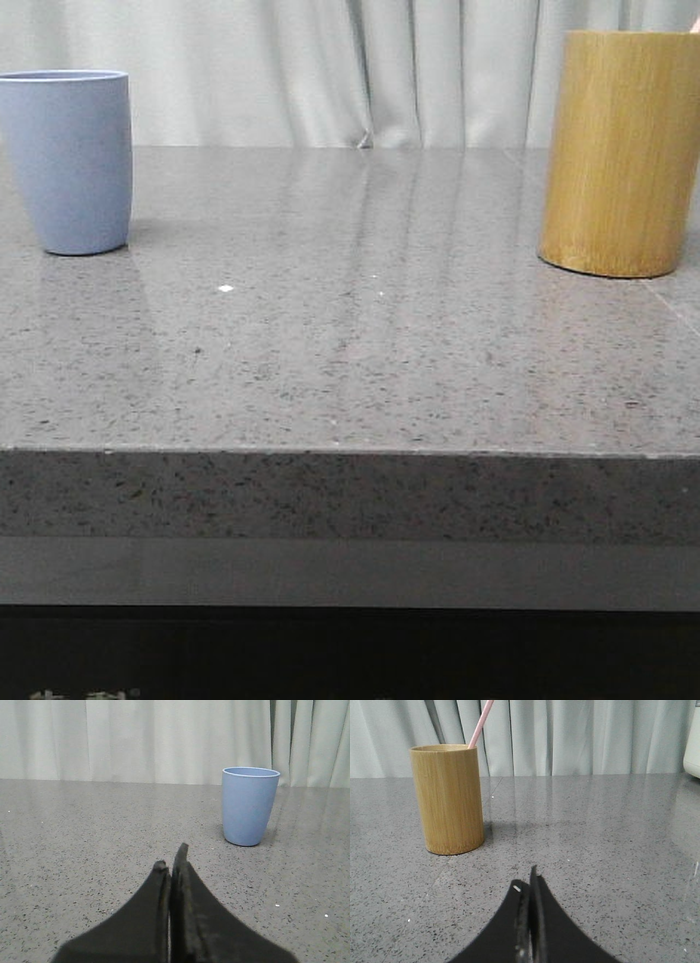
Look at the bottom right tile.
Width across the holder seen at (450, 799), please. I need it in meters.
0.076 m
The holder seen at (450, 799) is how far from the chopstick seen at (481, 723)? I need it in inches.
3.9 in
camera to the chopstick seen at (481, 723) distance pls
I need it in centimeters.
33.0 cm
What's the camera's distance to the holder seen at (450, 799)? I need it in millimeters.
321 mm
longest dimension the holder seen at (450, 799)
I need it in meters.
0.151 m
